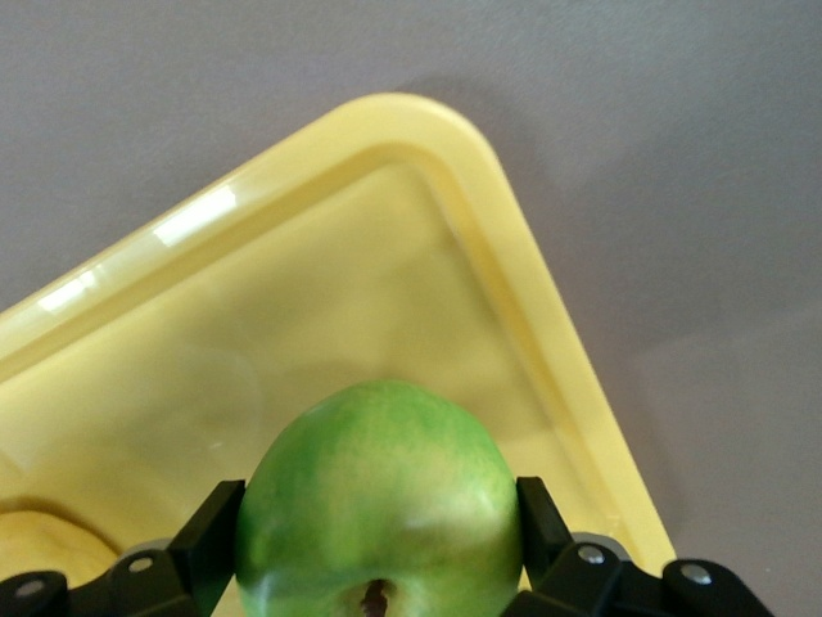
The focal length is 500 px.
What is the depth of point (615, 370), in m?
0.213
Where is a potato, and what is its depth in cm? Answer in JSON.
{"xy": [39, 546], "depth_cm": 23.9}
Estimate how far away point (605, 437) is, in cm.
18.9
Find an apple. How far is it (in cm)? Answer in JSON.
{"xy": [379, 495], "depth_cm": 11.9}
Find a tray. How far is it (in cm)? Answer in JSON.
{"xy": [424, 256], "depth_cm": 19.1}
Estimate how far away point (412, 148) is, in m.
0.152
